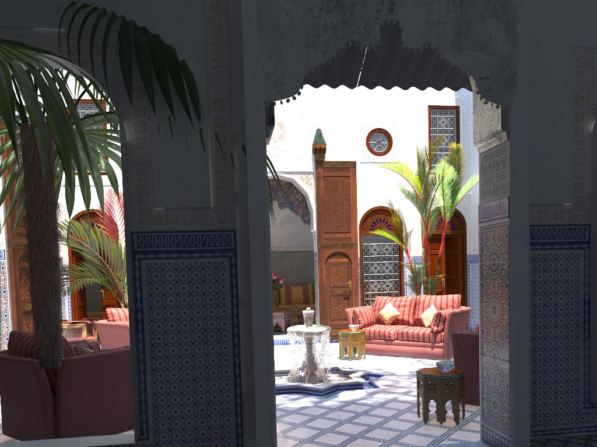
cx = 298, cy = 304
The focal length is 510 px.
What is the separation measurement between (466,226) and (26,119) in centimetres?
616

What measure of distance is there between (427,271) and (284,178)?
93.3 inches

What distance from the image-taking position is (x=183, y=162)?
2333 mm

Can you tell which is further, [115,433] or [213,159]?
[115,433]

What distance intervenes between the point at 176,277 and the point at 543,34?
217cm

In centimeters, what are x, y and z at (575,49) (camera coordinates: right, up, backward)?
(140, 129, -258)

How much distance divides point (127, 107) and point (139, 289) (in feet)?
2.69

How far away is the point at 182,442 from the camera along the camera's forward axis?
7.89ft

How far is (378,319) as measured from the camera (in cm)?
640

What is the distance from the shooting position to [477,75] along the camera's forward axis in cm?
222

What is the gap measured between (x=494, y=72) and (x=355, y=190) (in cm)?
489

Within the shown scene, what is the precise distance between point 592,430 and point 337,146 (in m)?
5.33

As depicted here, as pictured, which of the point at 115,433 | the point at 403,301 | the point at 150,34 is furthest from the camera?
the point at 403,301

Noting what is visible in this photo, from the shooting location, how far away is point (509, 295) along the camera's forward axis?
90.6 inches

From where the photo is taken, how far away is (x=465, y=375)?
3.60 metres

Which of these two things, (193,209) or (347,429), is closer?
(193,209)

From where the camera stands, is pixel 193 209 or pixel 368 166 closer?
pixel 193 209

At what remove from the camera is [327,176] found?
7.03m

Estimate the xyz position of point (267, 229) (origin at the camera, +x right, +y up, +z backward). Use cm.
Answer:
(-13, 31, -212)

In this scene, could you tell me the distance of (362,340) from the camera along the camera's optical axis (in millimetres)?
5760

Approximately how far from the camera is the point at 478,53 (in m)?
2.21

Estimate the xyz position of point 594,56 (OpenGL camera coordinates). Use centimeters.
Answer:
(150, 126, -259)

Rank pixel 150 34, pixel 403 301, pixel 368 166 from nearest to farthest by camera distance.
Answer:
pixel 150 34
pixel 403 301
pixel 368 166
